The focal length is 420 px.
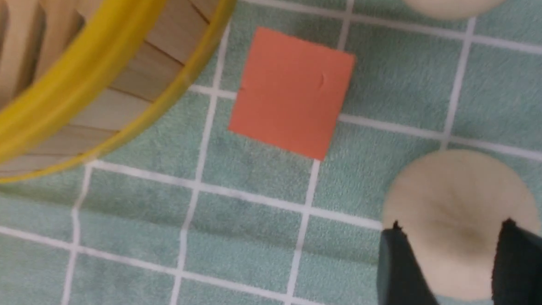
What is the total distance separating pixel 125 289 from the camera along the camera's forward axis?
0.619 ft

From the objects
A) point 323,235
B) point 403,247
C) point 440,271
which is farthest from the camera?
point 323,235

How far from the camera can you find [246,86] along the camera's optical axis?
0.467ft

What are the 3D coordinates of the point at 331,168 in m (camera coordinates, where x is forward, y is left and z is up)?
(0.175, -0.026, -0.007)

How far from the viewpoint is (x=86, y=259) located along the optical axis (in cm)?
19.1

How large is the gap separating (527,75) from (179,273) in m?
0.17

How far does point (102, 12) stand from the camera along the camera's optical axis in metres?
0.11

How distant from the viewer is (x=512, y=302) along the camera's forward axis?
108 mm

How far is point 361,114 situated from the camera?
6.82 inches

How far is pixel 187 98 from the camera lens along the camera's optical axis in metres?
0.18

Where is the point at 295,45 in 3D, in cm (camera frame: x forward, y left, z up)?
(14.0, -0.8, 3.6)

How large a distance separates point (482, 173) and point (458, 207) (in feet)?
0.05

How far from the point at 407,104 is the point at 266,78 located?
6.5 cm

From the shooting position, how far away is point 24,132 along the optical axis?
11.9cm

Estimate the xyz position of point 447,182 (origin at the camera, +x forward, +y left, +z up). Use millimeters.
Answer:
(143, -61, -10)

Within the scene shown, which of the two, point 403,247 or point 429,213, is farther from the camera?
point 429,213

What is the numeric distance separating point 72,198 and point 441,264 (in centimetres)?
15.6

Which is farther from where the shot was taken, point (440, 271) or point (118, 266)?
point (118, 266)

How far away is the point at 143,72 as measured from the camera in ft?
0.46

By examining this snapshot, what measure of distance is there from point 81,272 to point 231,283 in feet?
0.23

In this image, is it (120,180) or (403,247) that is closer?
(403,247)

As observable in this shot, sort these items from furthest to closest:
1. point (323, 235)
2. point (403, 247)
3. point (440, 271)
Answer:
point (323, 235), point (440, 271), point (403, 247)

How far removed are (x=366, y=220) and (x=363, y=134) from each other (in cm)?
3.6
